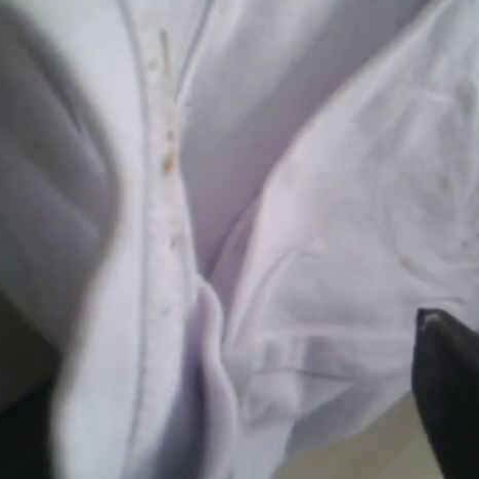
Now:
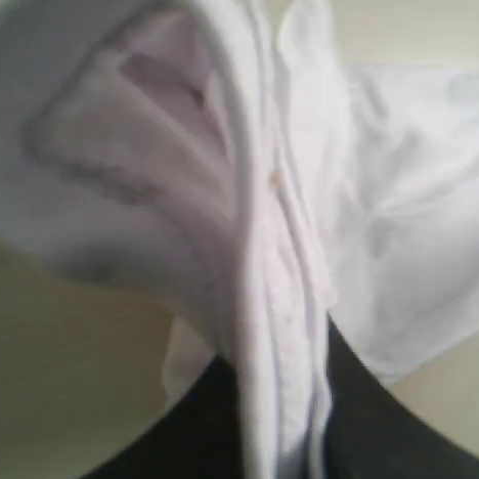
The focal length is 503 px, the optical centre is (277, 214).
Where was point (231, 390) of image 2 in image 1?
on the gripper
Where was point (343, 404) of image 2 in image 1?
on the gripper
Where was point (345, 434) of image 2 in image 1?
on the gripper
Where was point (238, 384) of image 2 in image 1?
on the gripper
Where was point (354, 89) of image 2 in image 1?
out of view
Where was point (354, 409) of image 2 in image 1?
on the gripper
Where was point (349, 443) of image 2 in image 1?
on the gripper
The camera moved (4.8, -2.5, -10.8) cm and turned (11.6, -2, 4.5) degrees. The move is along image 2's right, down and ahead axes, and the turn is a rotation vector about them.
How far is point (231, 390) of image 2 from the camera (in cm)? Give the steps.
In image 1: it moves with the camera, so can't triangulate
Depth: about 8.2 cm
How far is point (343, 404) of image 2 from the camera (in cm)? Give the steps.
In image 1: it moves with the camera, so can't triangulate
Depth: about 7.7 cm
